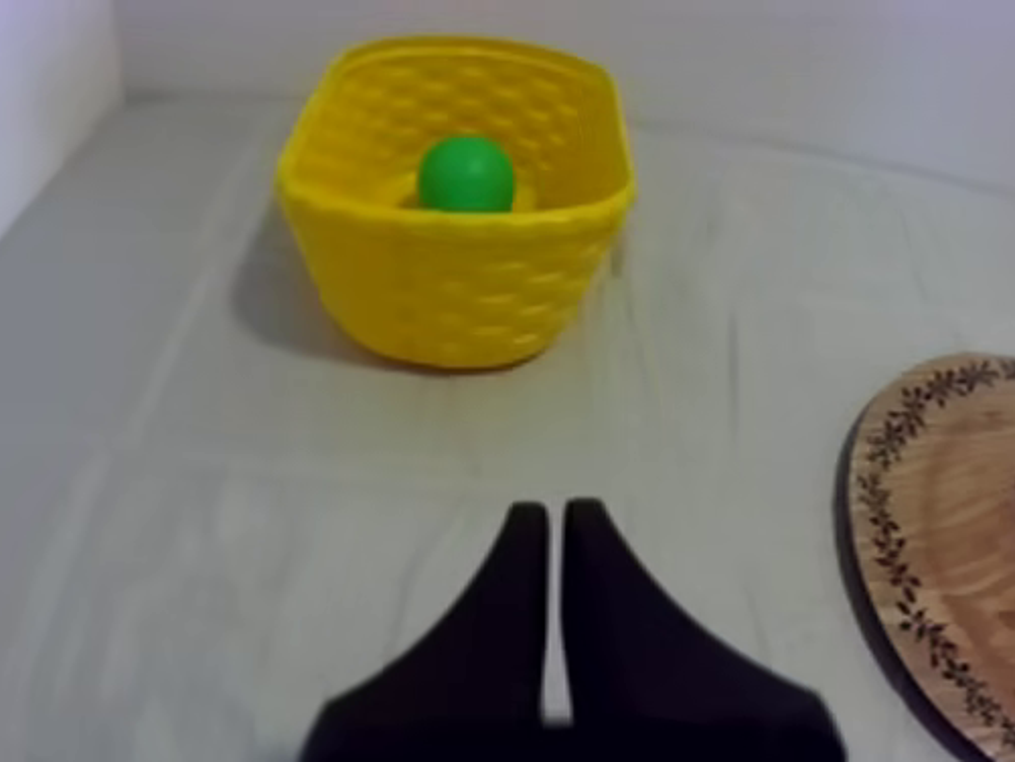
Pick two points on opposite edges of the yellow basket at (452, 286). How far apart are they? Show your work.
True size ≈ 18.6 cm
Edge pixels: (282, 203), (629, 203)
Size in pixels = 629 - 282 = 347 px
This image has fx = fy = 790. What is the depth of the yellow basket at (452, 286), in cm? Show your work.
Distance from the camera = focal length * true size / size in pixels = 790 * 18.6 / 347 = 42.3 cm
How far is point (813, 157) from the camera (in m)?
0.70
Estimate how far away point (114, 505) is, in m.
0.39
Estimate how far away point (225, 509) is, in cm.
39.6
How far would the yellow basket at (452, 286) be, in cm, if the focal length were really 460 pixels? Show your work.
Distance from the camera = focal length * true size / size in pixels = 460 * 18.6 / 347 = 24.7 cm
